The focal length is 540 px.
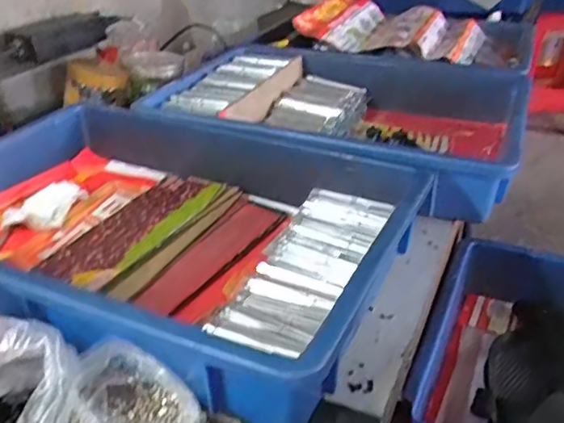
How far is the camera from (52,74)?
0.706 m

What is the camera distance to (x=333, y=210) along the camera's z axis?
52.4 centimetres

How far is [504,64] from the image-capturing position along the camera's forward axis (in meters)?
0.919

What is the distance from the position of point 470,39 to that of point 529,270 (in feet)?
1.677

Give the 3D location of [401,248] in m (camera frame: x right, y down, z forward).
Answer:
(0.110, 0.034, 0.490)

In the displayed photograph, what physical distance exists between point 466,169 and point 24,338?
38.8 centimetres

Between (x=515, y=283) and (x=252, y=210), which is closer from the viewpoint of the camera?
(x=252, y=210)

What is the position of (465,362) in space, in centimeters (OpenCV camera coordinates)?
(18.8, 15.5, 55.2)

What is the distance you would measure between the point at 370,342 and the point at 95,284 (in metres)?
0.227

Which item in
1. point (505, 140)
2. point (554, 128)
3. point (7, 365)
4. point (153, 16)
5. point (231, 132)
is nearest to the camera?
point (7, 365)

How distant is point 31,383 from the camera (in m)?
0.342

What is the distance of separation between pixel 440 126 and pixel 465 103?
73 mm

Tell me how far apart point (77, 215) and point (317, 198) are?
9.83 inches

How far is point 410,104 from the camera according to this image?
2.691ft

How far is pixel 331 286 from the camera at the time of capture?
1.478ft

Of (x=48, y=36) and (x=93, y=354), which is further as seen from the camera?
(x=48, y=36)

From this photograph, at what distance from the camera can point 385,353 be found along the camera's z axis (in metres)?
0.405

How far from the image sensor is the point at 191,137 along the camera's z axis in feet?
2.016

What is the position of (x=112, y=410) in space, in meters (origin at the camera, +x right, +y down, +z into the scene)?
(-0.110, 0.130, 0.350)

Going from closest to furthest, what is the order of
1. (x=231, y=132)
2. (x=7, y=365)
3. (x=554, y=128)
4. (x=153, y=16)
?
(x=7, y=365)
(x=231, y=132)
(x=153, y=16)
(x=554, y=128)

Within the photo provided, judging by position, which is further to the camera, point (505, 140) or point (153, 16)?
point (153, 16)

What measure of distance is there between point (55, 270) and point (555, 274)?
51.0 cm

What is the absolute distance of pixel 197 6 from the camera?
40.19 inches
